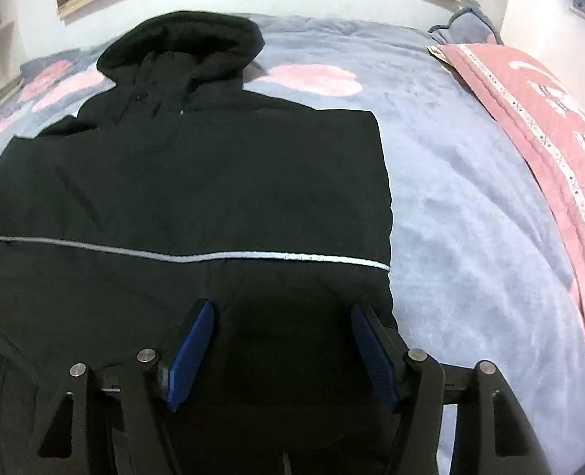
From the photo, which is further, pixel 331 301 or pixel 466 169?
pixel 466 169

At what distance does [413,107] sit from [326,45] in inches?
11.17

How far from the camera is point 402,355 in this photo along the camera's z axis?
0.254 ft

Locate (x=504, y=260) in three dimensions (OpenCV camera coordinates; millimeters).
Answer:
(189, 19, 171)

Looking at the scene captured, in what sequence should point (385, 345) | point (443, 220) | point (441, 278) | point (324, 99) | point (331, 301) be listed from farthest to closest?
point (324, 99) > point (443, 220) > point (441, 278) > point (331, 301) > point (385, 345)

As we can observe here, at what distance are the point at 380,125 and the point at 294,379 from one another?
0.303 metres

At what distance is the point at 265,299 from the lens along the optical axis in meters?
0.126

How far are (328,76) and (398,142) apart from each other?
0.605 ft

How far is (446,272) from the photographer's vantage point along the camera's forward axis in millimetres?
161

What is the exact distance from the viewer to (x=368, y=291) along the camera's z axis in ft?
0.421

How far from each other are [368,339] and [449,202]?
0.184 meters

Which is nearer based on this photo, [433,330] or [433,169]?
[433,330]

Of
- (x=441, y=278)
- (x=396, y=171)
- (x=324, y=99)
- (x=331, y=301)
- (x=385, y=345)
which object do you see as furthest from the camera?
(x=324, y=99)

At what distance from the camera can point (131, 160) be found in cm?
17.9

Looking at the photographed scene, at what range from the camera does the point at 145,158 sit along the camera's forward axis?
0.178 meters

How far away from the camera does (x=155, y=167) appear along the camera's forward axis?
0.568 feet

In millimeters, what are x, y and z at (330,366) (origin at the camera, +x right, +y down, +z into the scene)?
(18, 61, 110)

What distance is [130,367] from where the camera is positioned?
65 mm

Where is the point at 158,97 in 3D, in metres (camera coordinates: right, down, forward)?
(-0.167, -0.179, 0.260)

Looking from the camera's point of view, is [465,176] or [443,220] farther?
[465,176]

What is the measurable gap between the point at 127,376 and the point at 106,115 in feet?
1.094

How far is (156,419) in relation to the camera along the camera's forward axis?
0.159 ft

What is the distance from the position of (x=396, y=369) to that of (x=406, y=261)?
10.9 centimetres
